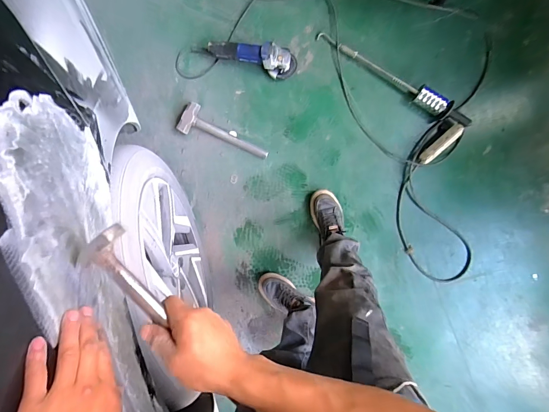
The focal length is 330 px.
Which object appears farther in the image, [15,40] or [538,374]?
[538,374]

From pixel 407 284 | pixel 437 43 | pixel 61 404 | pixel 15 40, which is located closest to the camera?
pixel 61 404

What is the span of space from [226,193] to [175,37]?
1.837ft

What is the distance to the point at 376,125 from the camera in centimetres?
117.4

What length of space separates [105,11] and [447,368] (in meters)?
1.79

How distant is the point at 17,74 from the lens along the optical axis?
1.341 ft

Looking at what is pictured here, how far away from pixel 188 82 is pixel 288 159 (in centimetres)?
43.4

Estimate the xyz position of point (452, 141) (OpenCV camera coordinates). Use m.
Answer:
(0.602, -0.220, 1.120)

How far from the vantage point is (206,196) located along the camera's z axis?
3.897ft

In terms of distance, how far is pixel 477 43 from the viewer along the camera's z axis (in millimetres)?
1117

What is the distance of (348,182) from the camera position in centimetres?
120.0

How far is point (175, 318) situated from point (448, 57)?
1.20 m

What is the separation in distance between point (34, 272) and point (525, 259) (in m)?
1.46

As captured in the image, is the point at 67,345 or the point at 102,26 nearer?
the point at 67,345

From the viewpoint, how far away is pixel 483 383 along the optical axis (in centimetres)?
129.5

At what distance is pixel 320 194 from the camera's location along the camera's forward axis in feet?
3.79

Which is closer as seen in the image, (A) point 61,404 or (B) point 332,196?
(A) point 61,404

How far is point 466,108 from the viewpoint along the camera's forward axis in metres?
1.16

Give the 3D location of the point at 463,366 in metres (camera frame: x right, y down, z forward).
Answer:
(0.737, 0.624, 1.293)

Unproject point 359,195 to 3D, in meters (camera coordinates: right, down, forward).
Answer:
(0.310, -0.037, 1.207)

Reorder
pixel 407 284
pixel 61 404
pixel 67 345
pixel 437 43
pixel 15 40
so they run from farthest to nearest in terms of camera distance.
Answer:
pixel 407 284 > pixel 437 43 > pixel 15 40 > pixel 67 345 > pixel 61 404

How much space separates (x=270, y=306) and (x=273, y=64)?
839 mm

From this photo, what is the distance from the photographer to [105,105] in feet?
2.00
